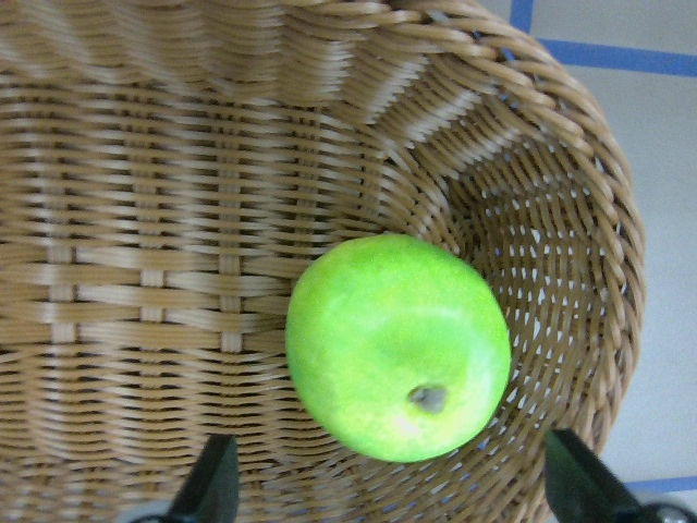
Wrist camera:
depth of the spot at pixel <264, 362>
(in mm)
230 mm.
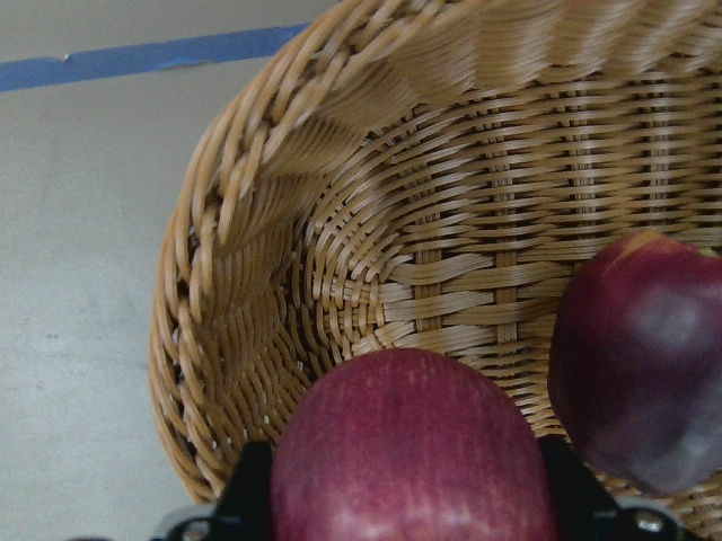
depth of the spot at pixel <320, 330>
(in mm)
223 mm.
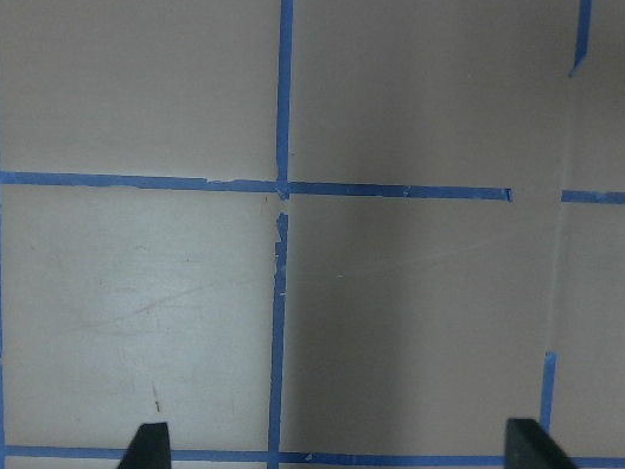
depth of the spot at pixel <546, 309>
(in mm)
487 mm.
